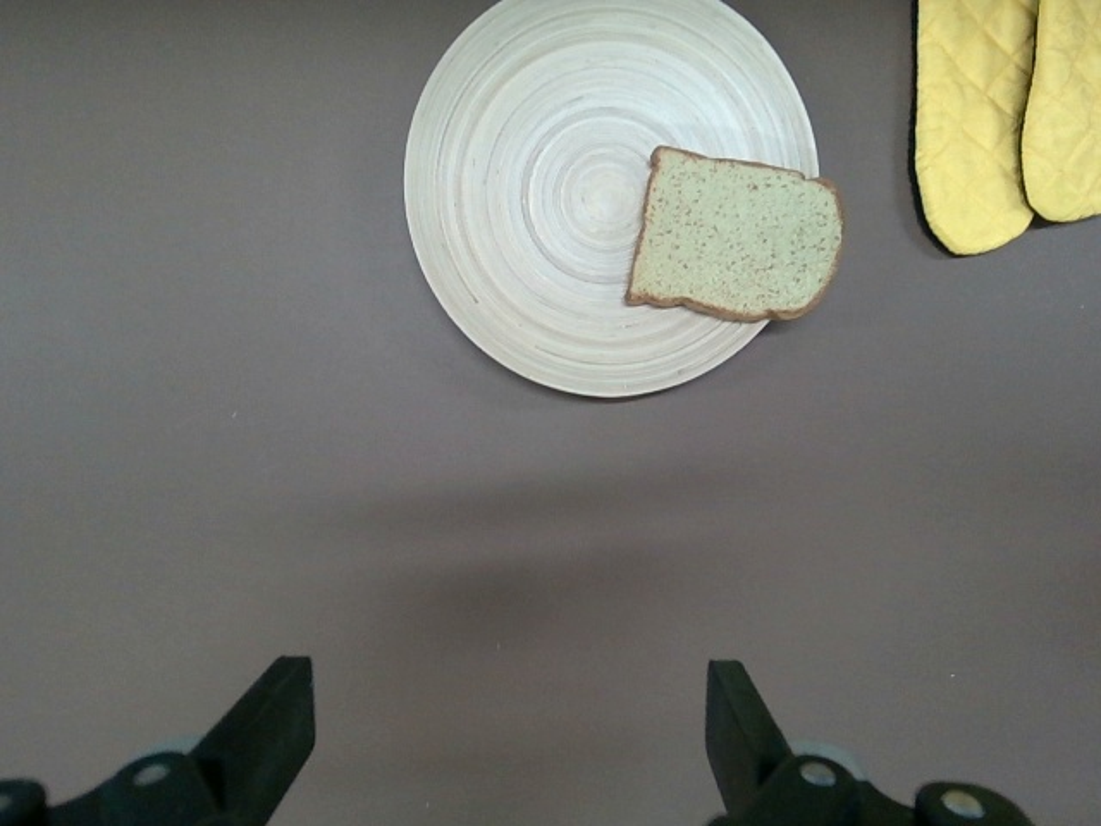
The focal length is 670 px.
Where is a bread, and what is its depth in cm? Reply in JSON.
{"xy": [740, 240], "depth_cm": 48.0}
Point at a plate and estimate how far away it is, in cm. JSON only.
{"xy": [544, 112], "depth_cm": 49.8}
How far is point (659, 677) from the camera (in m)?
0.553
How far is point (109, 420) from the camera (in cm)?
51.6
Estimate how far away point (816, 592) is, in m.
0.550
